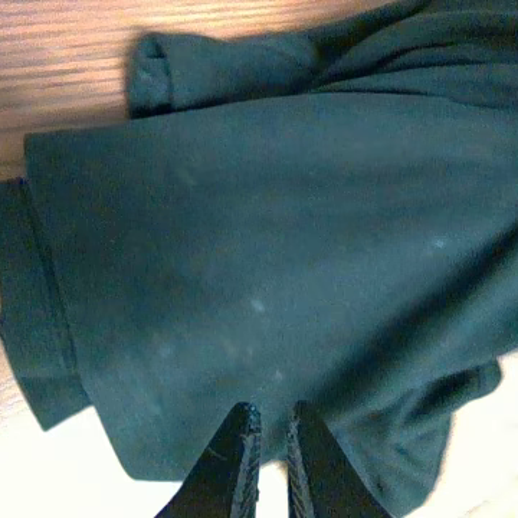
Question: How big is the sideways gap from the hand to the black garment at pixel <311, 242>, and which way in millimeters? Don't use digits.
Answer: right twenty-four millimetres

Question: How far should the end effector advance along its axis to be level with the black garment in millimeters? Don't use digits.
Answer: one hundred fifty-four millimetres

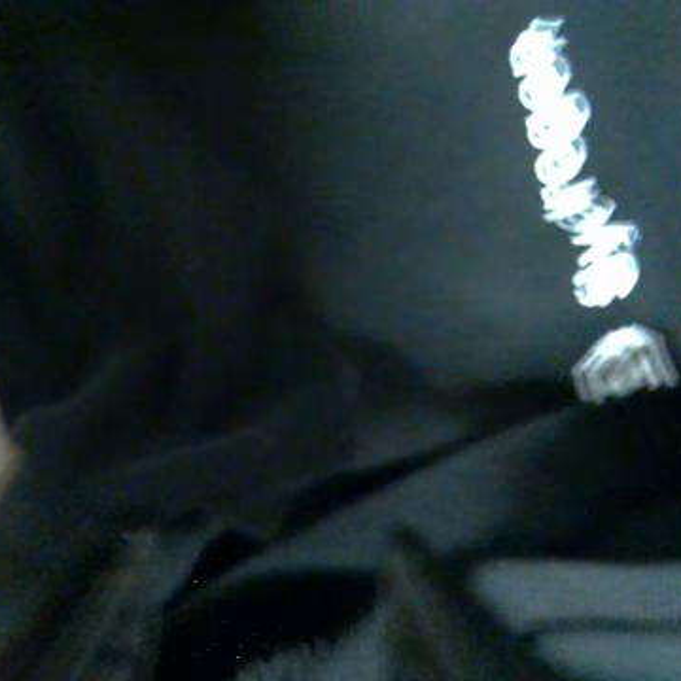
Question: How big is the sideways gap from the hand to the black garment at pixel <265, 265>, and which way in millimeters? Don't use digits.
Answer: right three millimetres

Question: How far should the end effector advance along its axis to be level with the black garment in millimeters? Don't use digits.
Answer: fifty-five millimetres

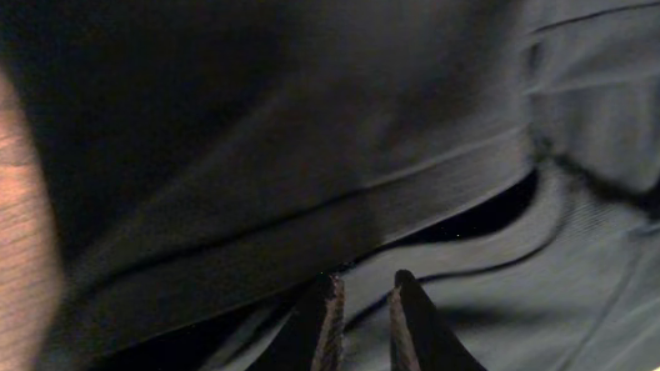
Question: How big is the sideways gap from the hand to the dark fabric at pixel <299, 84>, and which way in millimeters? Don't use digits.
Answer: left twenty millimetres

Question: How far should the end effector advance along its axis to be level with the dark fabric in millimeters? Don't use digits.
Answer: sixty-seven millimetres

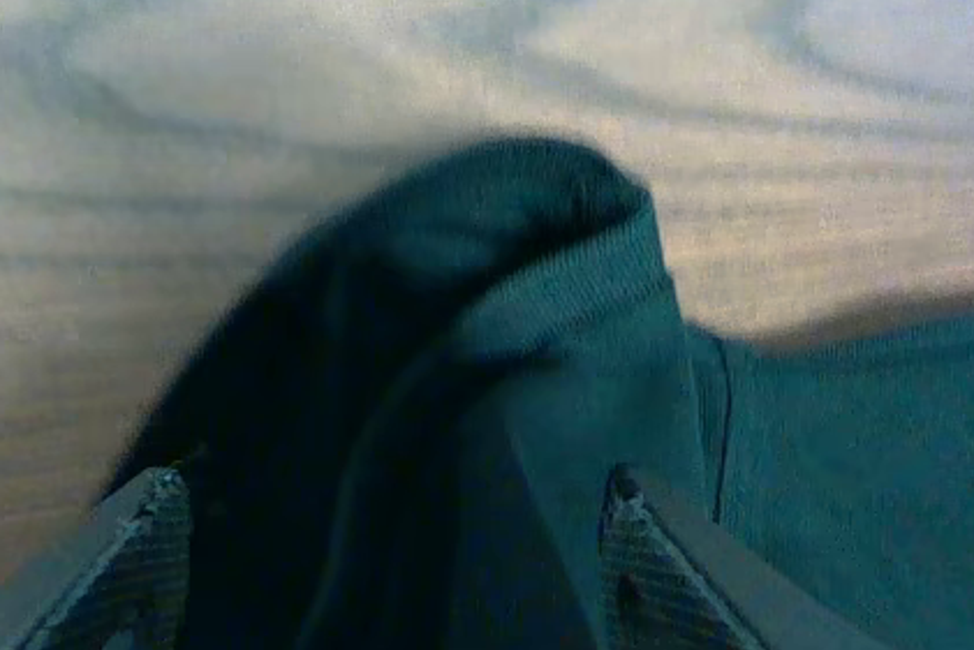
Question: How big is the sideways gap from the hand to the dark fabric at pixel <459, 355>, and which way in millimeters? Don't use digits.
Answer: right fifteen millimetres

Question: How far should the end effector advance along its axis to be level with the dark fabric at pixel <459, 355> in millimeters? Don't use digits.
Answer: forty-five millimetres

